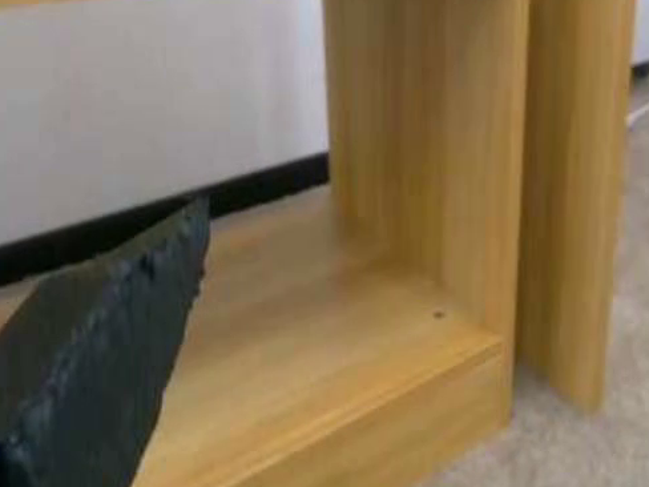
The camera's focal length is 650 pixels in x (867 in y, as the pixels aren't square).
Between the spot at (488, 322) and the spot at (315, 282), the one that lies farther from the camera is the spot at (315, 282).
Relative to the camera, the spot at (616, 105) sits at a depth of 0.604 metres.
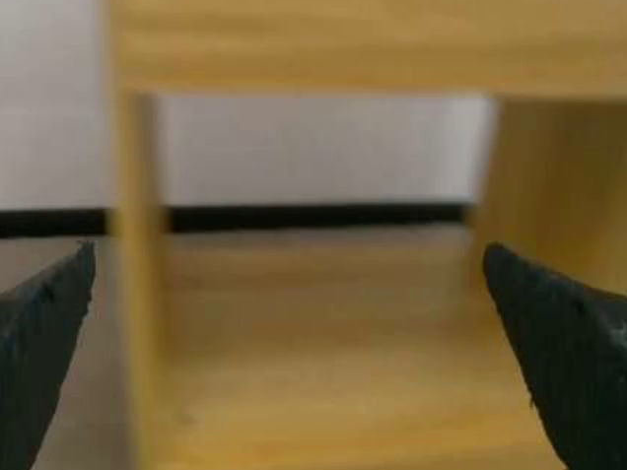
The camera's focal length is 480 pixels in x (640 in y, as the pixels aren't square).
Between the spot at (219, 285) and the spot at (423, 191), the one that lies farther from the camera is the spot at (423, 191).
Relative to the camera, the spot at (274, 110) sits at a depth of 1.020 metres.
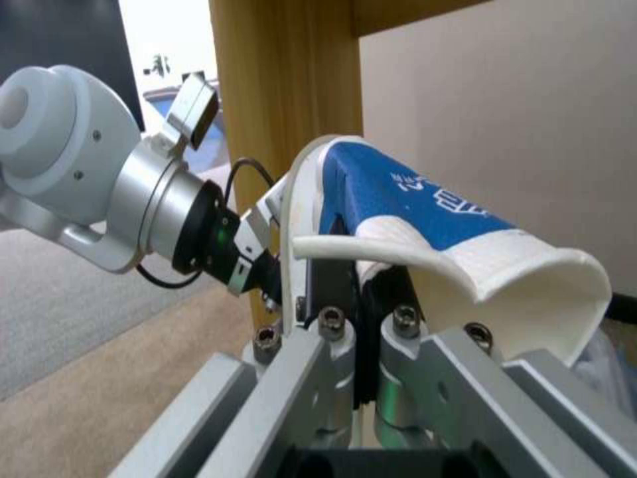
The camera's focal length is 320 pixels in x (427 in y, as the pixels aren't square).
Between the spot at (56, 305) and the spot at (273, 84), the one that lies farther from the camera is the spot at (56, 305).
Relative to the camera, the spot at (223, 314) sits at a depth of 0.948 metres.
